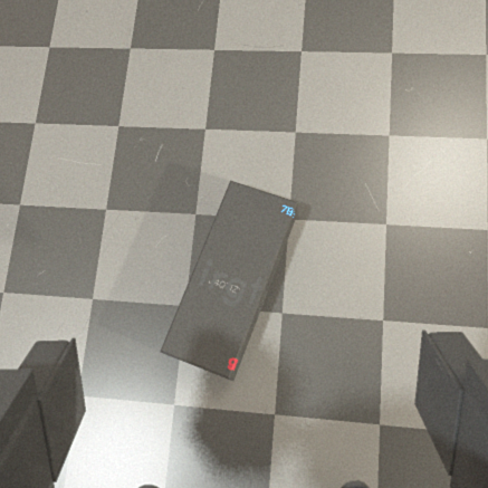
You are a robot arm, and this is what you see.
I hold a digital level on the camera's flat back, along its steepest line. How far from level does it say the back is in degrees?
17

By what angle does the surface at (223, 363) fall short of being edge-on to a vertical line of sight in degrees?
90

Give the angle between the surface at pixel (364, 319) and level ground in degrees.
0

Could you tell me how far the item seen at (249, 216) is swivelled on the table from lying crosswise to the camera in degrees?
69

